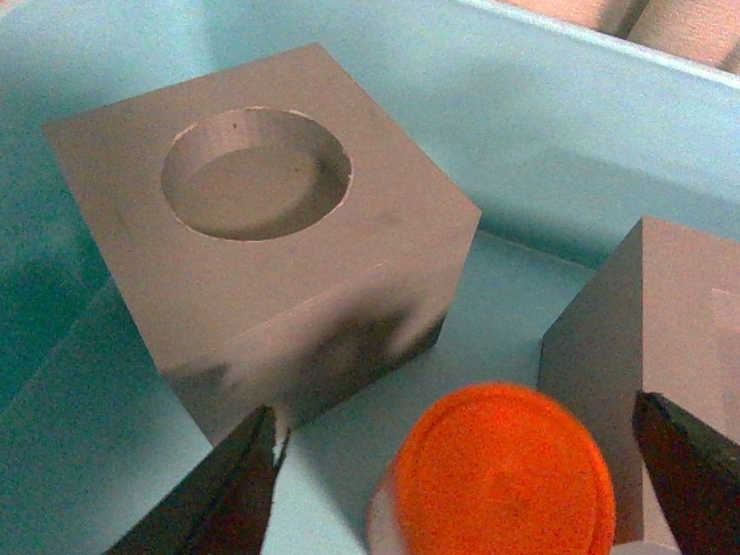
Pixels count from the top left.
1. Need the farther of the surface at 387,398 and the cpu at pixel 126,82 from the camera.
cpu not visible
